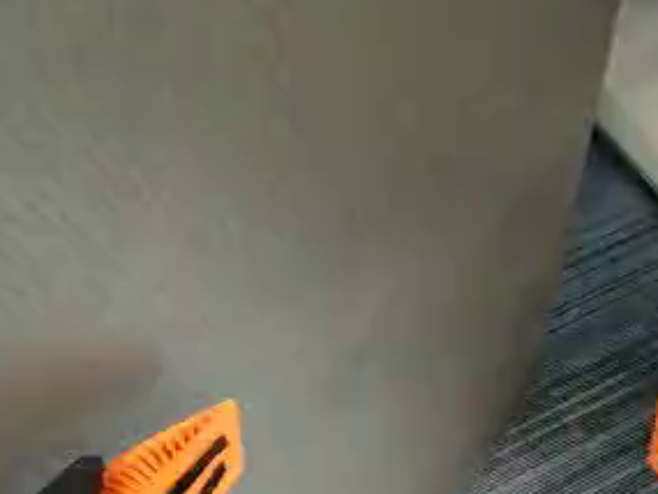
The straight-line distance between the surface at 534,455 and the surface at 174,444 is 85 centimetres.
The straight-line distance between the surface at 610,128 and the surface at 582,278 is 35 centimetres.
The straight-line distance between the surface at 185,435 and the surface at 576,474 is 86 centimetres.
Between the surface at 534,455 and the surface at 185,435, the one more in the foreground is the surface at 185,435.
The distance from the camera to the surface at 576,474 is 83 centimetres.
